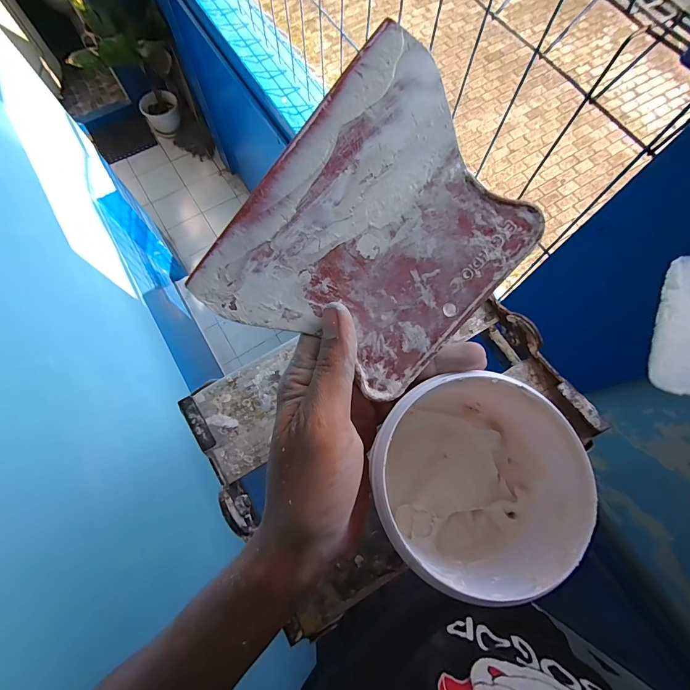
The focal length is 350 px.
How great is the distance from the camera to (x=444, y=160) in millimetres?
178

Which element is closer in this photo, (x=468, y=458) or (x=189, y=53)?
(x=468, y=458)

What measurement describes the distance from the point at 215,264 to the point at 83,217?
1.720m

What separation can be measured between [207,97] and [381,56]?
2.610 metres

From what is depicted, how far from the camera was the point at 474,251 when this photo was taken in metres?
0.185

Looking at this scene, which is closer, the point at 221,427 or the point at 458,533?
the point at 458,533

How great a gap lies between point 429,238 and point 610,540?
1.037 meters

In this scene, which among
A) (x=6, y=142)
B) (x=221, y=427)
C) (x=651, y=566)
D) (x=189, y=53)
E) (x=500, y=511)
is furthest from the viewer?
(x=189, y=53)

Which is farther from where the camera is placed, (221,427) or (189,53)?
(189,53)

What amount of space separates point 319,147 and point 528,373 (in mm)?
242

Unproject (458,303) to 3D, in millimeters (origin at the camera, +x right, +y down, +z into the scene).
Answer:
(62, -22, 190)

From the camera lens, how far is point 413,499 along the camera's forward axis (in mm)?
257

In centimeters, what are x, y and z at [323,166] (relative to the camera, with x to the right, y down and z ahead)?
(-1.1, -9.3, 18.2)

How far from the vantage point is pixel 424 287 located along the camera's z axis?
18.9 cm

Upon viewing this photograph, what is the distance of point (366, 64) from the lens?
0.577ft

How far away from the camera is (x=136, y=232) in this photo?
194.8cm

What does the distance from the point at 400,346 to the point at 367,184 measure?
0.087 m

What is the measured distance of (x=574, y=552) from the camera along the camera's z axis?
169 mm

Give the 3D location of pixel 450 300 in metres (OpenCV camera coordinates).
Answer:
(0.058, -0.024, 0.190)

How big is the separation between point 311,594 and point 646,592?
962 mm

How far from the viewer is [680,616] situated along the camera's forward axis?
74.1cm

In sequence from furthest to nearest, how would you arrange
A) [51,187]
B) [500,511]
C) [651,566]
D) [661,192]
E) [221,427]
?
[51,187], [651,566], [661,192], [221,427], [500,511]

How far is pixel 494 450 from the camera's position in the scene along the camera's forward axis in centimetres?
25.7
